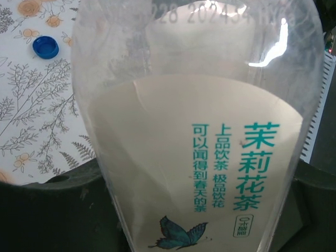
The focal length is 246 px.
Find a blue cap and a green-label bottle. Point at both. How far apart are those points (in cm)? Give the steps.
Blue cap: pixel (46, 47), depth ≈ 34.6 cm
Green-label bottle: pixel (199, 139), depth ≈ 5.7 cm
Difference across the image ≈ 23.1 cm
Depth difference = 34.6 − 5.7 = 28.9 cm
Distance = √(difference across the image² + depth difference²) = √(23.1² + 28.9²) = 37.0 cm
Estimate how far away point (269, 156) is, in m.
0.062
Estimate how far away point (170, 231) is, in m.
0.072
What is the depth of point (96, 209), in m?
0.070
